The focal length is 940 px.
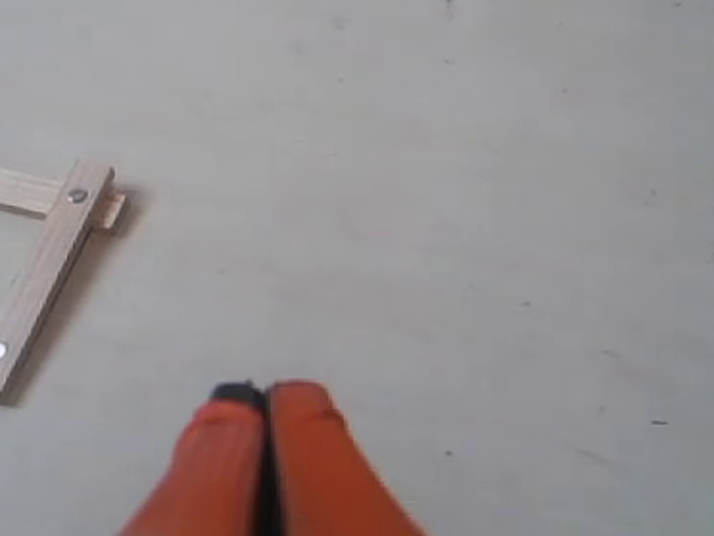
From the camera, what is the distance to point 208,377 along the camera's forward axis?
36.4 centimetres

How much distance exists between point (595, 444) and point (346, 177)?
0.490 ft

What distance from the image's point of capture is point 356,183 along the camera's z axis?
1.360 ft

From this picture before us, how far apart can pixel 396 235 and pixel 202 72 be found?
0.438 feet

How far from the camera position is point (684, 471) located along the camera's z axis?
346 mm

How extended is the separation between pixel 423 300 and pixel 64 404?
0.145 meters

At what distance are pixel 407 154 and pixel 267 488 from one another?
331 mm

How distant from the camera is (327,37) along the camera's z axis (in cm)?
46.4

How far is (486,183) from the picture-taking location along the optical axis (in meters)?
0.414

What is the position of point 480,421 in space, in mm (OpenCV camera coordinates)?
(44, 55, 355)

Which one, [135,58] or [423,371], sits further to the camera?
[135,58]

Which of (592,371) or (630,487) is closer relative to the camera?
(630,487)

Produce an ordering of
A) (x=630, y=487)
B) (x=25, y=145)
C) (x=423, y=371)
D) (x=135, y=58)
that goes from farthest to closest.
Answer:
(x=135, y=58) > (x=25, y=145) > (x=423, y=371) > (x=630, y=487)

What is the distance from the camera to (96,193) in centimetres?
39.5

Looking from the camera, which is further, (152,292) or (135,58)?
(135,58)

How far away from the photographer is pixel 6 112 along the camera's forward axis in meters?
0.439

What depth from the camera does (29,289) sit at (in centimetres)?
37.5

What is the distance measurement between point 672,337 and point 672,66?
0.471 feet

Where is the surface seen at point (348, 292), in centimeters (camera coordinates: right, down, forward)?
(-0.4, 1.0, 38.4)

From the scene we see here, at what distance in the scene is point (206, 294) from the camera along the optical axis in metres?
0.384

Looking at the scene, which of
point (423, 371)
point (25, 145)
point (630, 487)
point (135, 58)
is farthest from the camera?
point (135, 58)

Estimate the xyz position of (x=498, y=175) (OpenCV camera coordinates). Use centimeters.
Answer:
(6.1, -4.0, 41.6)
